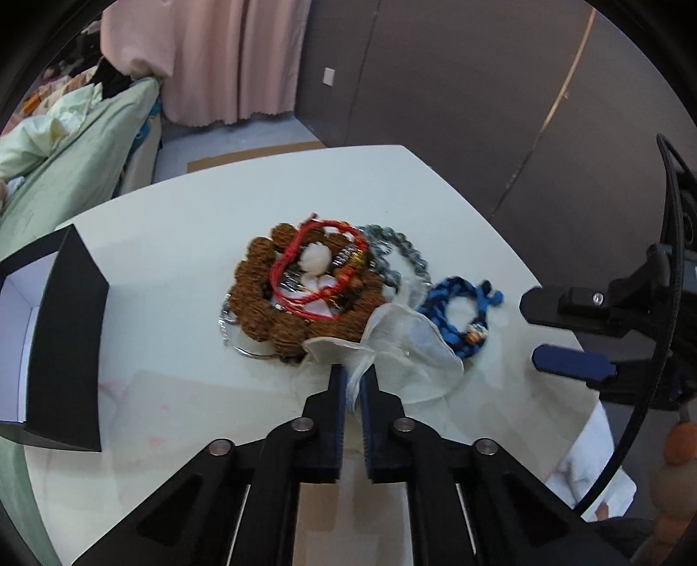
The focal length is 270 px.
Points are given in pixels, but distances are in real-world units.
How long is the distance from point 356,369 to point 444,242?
0.14 meters

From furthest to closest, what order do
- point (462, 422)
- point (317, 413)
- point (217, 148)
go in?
point (217, 148)
point (462, 422)
point (317, 413)

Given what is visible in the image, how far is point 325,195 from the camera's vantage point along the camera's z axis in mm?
213

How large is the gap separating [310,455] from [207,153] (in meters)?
1.38

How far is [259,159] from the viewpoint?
23.4 cm

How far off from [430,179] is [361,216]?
0.378ft

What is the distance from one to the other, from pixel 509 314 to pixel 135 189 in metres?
0.84

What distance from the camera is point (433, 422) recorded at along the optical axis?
125 mm

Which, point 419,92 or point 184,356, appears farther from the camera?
point 419,92

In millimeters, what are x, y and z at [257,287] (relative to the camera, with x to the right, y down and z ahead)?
(-47, -8, 130)

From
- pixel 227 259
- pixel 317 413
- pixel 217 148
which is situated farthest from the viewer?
pixel 217 148

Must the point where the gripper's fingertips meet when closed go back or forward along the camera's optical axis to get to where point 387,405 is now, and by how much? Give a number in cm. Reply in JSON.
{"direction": "back", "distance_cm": 4.1}

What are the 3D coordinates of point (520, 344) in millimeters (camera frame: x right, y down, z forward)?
(120, 30, 161)

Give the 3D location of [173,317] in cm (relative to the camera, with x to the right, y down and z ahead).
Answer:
(-10.3, 0.9, 13.1)

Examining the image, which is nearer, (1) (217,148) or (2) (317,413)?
(2) (317,413)

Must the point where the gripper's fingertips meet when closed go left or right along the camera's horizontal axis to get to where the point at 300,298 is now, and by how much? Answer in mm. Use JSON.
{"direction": "left", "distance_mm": 25}

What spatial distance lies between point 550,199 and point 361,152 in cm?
42.3

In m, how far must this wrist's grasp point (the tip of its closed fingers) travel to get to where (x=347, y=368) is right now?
0.02

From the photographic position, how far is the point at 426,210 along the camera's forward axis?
0.737ft

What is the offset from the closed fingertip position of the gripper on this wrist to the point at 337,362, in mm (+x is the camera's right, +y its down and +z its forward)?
(-6, -9, -16)

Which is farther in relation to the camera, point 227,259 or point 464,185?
point 464,185

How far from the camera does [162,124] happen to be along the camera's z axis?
3.117 feet

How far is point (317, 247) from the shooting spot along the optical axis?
0.486 feet

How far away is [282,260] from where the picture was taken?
141 mm

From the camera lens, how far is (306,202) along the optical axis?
0.671 ft

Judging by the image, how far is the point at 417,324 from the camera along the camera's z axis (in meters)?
0.13

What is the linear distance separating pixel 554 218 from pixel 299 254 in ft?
1.78
